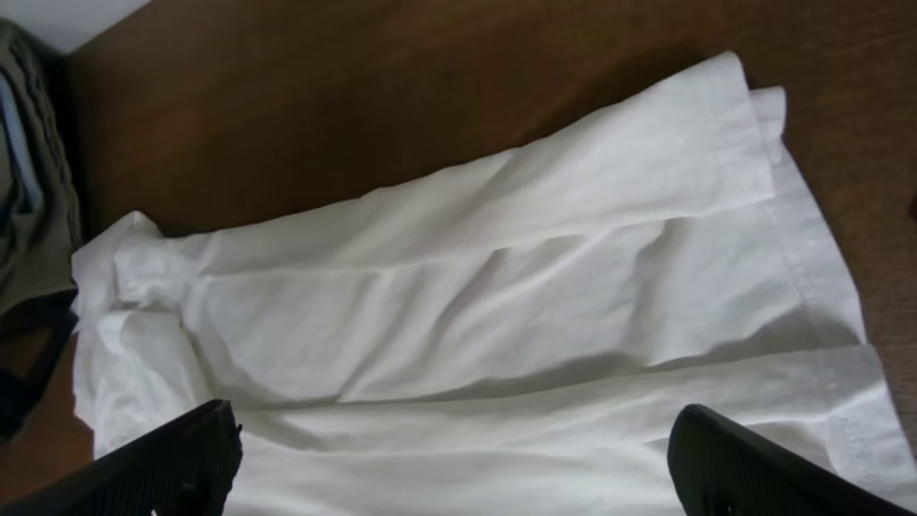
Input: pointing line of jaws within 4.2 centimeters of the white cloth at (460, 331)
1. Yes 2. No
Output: 2. No
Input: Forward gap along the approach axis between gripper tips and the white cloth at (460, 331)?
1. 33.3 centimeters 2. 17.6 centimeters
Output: 2. 17.6 centimeters
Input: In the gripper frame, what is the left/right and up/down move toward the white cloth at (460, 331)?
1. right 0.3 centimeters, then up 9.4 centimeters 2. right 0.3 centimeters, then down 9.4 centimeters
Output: 2. right 0.3 centimeters, then down 9.4 centimeters
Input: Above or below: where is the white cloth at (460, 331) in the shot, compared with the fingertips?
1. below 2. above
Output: 2. above
